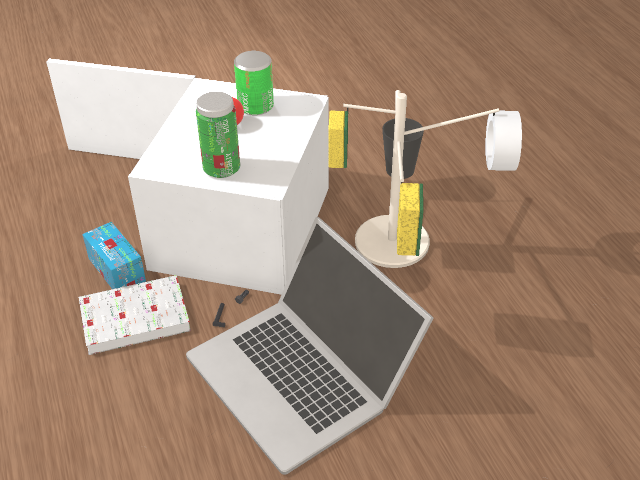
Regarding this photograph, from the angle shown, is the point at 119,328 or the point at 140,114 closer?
the point at 119,328

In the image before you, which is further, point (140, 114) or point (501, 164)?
point (140, 114)

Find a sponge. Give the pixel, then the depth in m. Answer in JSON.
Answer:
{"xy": [338, 139], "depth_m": 1.585}

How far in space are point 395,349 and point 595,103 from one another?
1.074 m

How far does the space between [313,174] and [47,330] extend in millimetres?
607

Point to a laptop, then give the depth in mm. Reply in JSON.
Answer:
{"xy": [315, 353], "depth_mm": 1590}

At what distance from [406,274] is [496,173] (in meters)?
0.403

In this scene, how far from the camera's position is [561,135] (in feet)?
6.916

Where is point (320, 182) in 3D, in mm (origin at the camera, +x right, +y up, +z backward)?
(1, 124, -1864)

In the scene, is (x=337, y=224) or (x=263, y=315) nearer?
(x=263, y=315)

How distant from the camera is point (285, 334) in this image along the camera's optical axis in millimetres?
1625

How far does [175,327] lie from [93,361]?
0.529 ft

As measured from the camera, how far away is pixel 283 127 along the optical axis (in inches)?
67.77

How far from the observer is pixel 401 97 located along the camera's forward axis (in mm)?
1574

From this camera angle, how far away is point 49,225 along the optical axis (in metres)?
1.878

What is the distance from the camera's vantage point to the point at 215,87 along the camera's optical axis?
1831 millimetres

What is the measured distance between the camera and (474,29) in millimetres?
2494

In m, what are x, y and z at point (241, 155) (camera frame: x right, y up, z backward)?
(-0.150, 0.162, -1.654)

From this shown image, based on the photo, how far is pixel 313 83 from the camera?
2289mm
